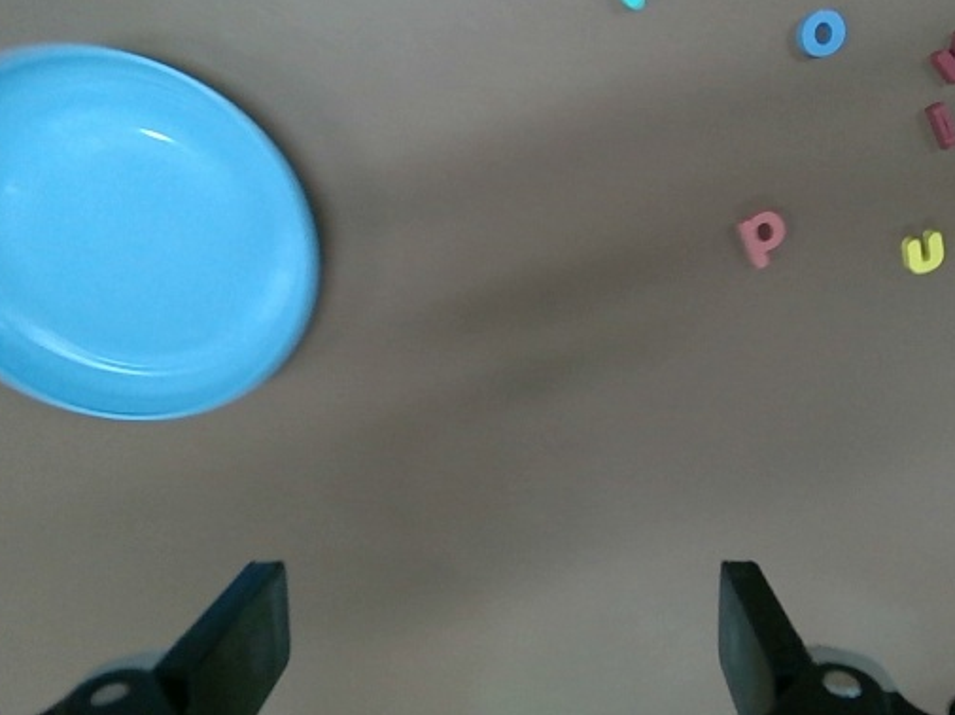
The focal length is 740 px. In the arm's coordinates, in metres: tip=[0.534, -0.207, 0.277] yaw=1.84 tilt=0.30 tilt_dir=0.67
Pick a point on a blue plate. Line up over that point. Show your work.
Blue plate: at (133, 261)
Spot straight below the gripper: (474, 236)
Gap right in the picture ≈ -0.185 m
Gap up in the picture ≈ -0.001 m
Picture right, in the arm's axes = (cos(yaw), sin(yaw)) = (cos(1.84), sin(1.84)) = (-0.266, 0.964)
Picture up, in the arm's axes = (-sin(yaw), cos(yaw)) = (-0.964, -0.266)
Move = gap right * picture right + gap up * picture up = -0.185 * (-0.266, 0.964) + (-0.001) * (-0.964, -0.266) = (0.050, -0.178) m
New position = tip + move = (0.534, -0.207) + (0.050, -0.178) = (0.584, -0.385) m
Length of the move = sqrt(0.050^2 + (-0.178)^2) = 0.185 m
Lined up before moving (within 0.02 m)? 0.185 >= 0.02, so no
